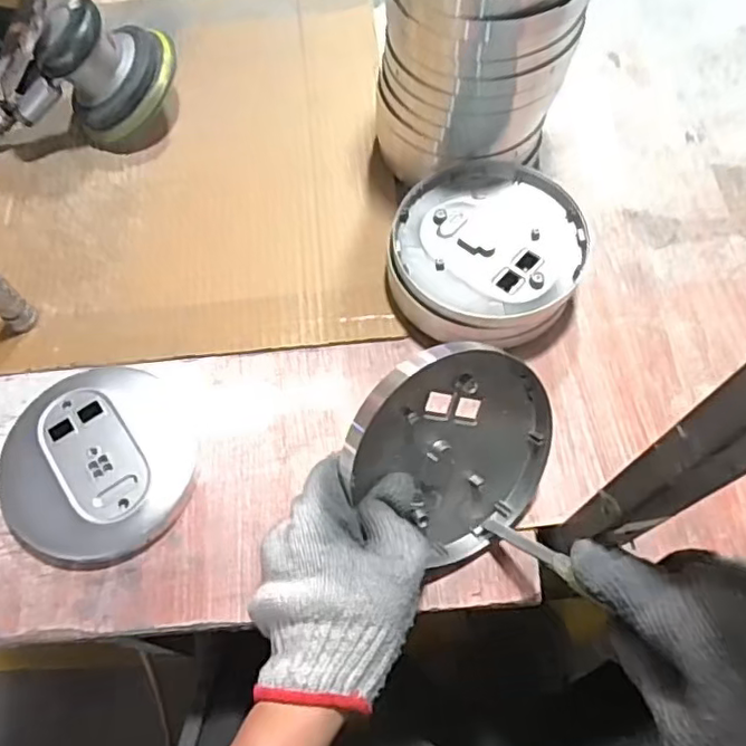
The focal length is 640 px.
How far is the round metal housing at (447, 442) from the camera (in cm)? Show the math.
Endpoints: (492, 347), (354, 501)
True span ≈ 12.5 cm
Span in pixels = √((492 - 354)² + (501 - 347)²) = 207 px
Distance from the camera = focal length · true span / span in pixels = 640 · 12.5 / 207 = 38.6 cm
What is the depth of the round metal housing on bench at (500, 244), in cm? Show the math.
Endpoints: (387, 254), (588, 254)
True span ≈ 15.1 cm
Span in pixels = 588 - 387 = 201 px
Distance from the camera = focal length · true span / span in pixels = 640 · 15.1 / 201 = 48.1 cm
